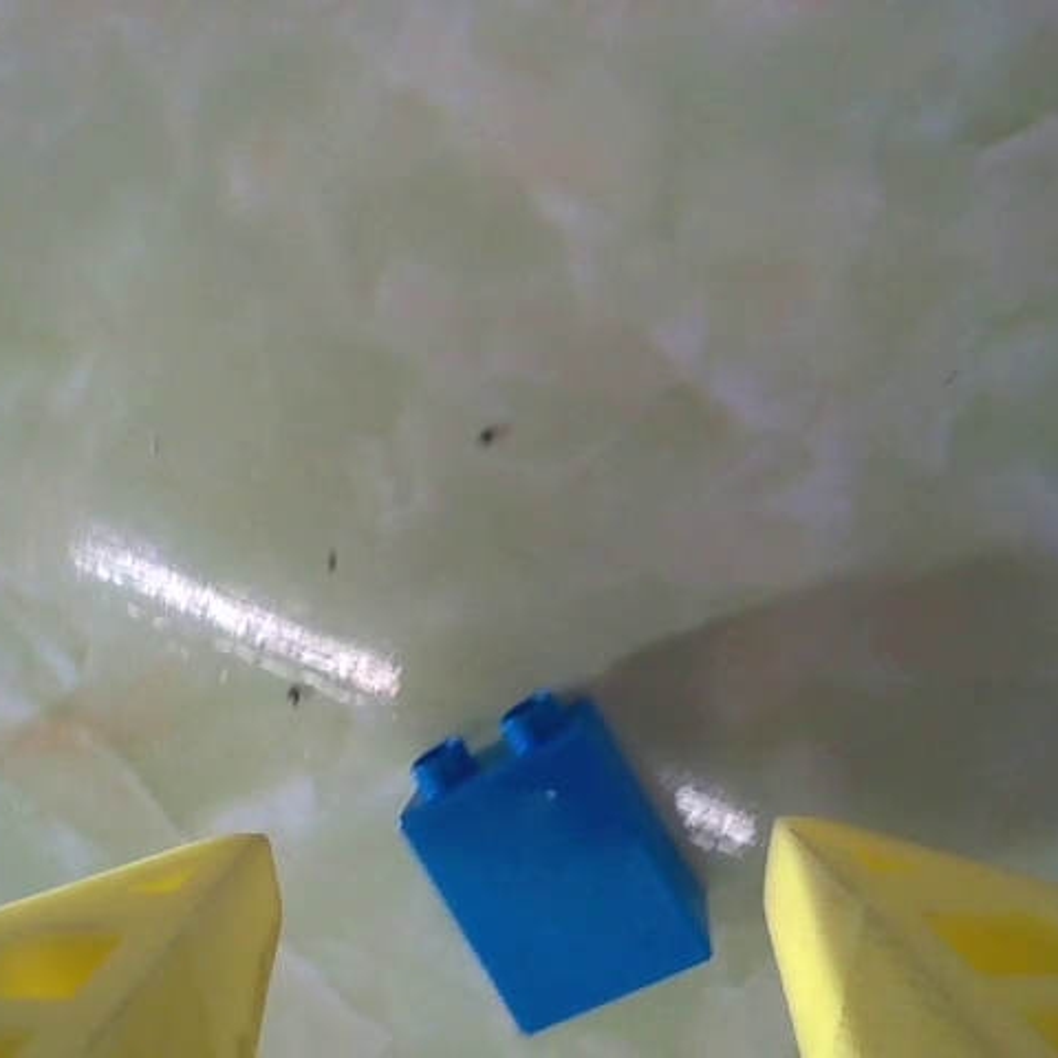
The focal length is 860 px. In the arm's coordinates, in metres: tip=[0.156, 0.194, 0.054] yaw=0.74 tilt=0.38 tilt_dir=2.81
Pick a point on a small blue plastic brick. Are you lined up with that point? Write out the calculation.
Small blue plastic brick: pixel (556, 895)
Where the gripper would land: (556, 770)
Gap right in the picture: about 0.000 m
Gap up in the picture: about -0.019 m
Picture right, in the arm's axes = (cos(yaw), sin(yaw)) = (cos(0.74), sin(0.74)) = (0.738, 0.674)
Picture up, in the arm's axes = (-sin(yaw), cos(yaw)) = (-0.674, 0.738)
Move = gap right * picture right + gap up * picture up = 0.000 * (0.738, 0.674) + (-0.019) * (-0.674, 0.738) = (0.013, -0.014) m
Target = tip + move = (0.156, 0.194) + (0.013, -0.014) = (0.169, 0.180) m
Length of the move = sqrt(0.013^2 + (-0.014)^2) = 0.019 m
Lined up (within 0.02 m)? 0.019 < 0.02, so yes
